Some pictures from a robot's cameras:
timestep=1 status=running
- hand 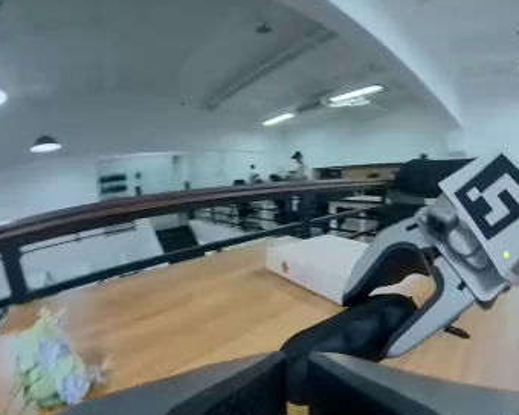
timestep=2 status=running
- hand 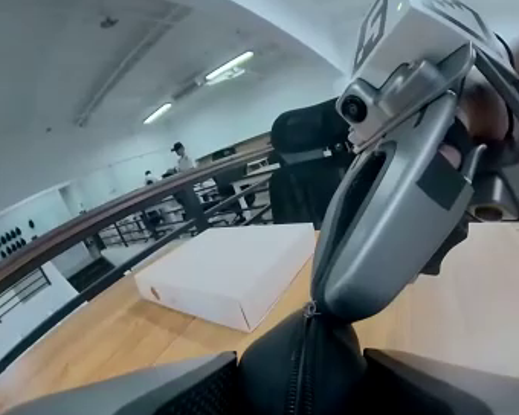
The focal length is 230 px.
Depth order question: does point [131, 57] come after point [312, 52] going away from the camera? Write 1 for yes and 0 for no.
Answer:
1
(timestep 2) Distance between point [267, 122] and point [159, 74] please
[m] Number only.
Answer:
2.41
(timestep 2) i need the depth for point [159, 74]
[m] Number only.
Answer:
4.33
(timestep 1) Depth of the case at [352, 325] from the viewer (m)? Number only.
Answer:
0.17
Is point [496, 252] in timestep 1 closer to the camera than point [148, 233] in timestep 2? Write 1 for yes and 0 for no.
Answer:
1
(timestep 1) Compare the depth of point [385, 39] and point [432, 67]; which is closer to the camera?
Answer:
point [385, 39]
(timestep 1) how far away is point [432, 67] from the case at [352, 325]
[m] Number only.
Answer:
3.61
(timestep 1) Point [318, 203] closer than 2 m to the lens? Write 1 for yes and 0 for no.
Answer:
0
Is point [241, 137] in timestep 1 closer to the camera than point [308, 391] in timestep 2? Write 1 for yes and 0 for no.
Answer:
0
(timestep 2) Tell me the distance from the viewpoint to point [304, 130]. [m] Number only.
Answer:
0.71
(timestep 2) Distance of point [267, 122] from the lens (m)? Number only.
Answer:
4.93
